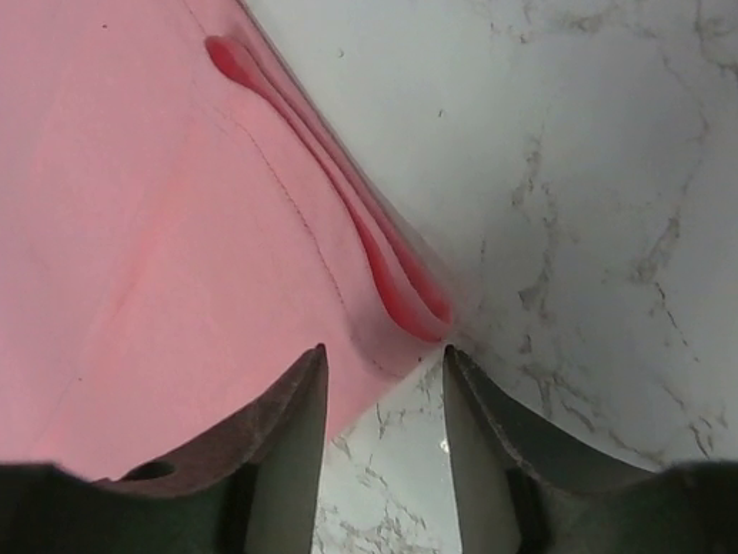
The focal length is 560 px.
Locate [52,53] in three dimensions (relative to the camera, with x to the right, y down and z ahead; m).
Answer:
(-0.152, -0.108, 0.274)

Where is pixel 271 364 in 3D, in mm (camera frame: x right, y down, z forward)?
(-35, 32, 203)

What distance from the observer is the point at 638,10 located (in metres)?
0.109

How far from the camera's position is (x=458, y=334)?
0.488 ft

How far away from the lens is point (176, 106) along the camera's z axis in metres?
0.215

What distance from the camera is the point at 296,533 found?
3.89 inches

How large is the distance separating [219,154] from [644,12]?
144mm

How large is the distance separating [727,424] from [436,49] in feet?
0.355

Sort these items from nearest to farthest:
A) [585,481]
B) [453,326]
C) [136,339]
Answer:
[585,481] < [453,326] < [136,339]

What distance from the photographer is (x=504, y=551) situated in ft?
0.233

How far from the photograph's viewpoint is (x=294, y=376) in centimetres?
12.3

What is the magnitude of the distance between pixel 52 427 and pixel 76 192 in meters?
0.168

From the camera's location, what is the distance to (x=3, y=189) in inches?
13.60

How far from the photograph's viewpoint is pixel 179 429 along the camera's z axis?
25.4cm

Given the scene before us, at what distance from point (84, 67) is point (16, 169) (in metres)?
0.107

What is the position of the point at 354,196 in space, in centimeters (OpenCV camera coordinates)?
(-0.4, -2.3, 16.3)

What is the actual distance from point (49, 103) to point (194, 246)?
135 millimetres

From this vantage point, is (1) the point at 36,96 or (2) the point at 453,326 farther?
(1) the point at 36,96

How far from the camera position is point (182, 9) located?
20.3 centimetres

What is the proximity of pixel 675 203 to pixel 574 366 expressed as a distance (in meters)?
0.043

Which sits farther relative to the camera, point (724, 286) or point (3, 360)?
point (3, 360)

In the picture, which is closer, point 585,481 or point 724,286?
point 585,481

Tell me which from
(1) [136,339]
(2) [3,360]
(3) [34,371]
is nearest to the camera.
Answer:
(1) [136,339]
